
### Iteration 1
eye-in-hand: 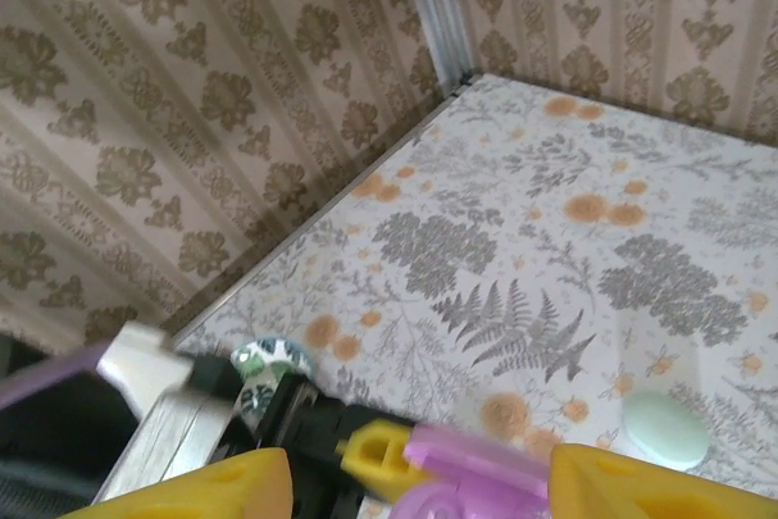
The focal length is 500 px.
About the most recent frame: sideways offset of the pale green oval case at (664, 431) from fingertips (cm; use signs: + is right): 18

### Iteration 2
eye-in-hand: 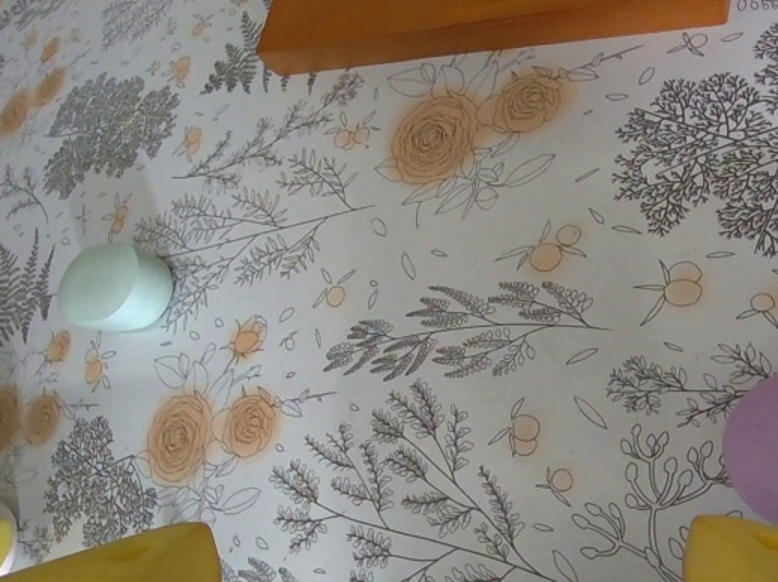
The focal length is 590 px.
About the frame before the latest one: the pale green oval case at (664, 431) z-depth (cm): 35
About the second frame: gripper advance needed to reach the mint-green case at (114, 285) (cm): 19
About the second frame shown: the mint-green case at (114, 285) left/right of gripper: left
